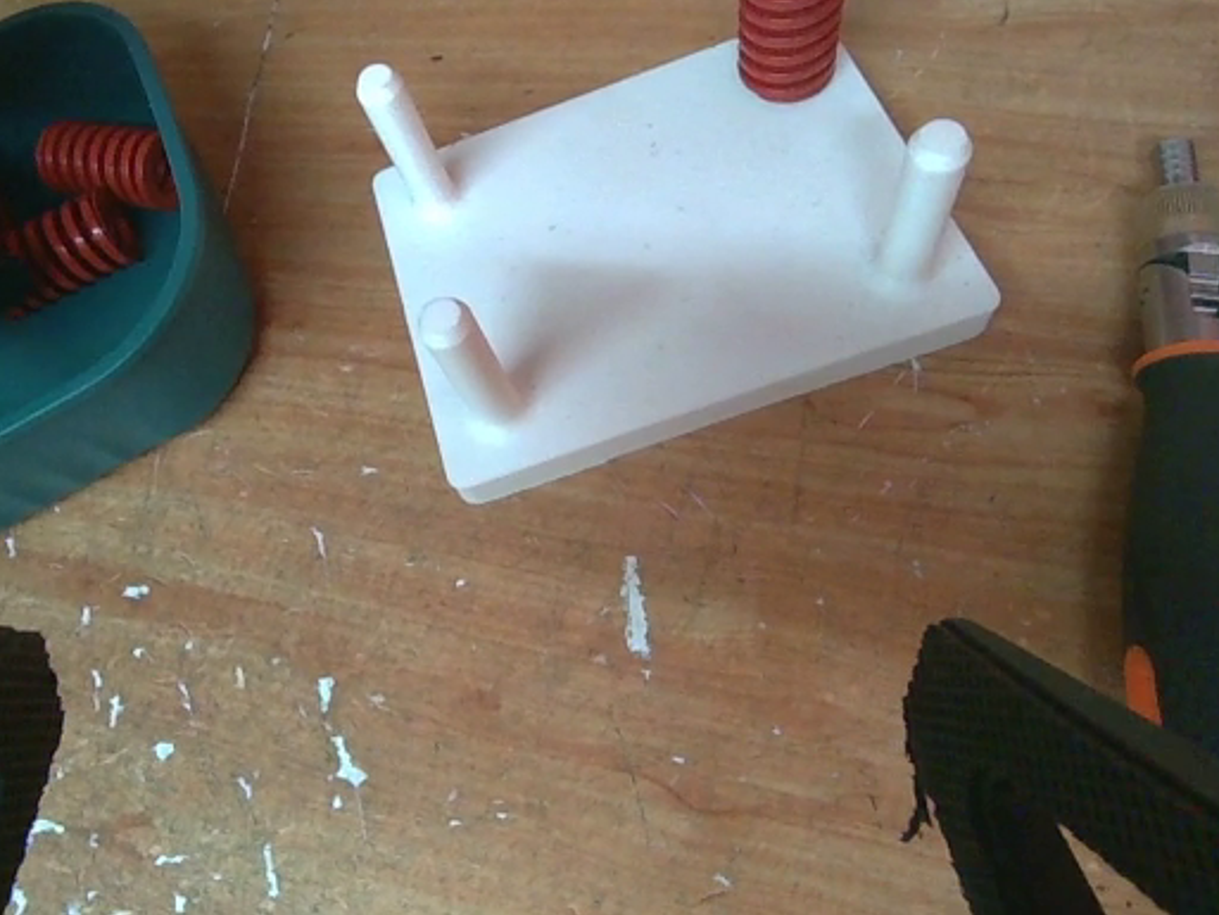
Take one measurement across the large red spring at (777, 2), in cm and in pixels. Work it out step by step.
True size ≈ 2.8 cm
Endpoints: (740, 2), (842, 2)
Size in pixels = 842 − 740 = 102 px
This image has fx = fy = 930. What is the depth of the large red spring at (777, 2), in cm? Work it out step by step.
Depth = focal length × true size / size in pixels = 930 × 2.8 / 102 = 25.5 cm
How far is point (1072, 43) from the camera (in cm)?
29.1
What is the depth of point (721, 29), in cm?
32.8
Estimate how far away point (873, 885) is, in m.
0.211
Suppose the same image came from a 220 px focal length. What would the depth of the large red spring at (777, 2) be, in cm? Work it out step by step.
Depth = focal length × true size / size in pixels = 220 × 2.8 / 102 = 6.0 cm
